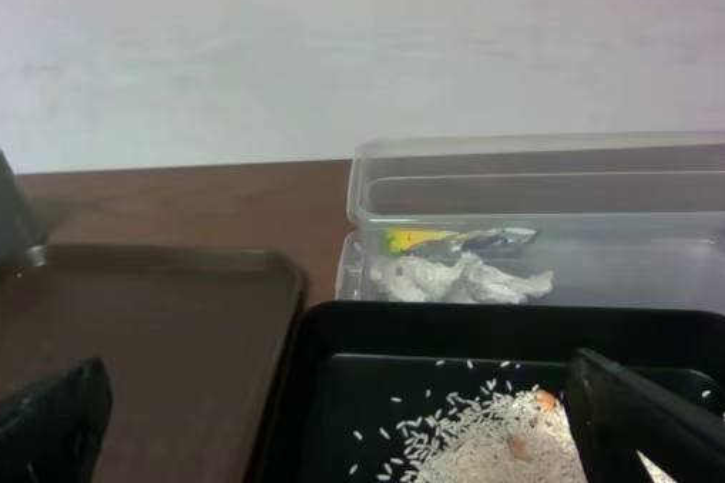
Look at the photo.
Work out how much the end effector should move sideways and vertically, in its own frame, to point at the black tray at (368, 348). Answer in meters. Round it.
right: 0.03; down: 0.14
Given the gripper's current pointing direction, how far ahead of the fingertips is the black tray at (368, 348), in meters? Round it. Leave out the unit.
0.18
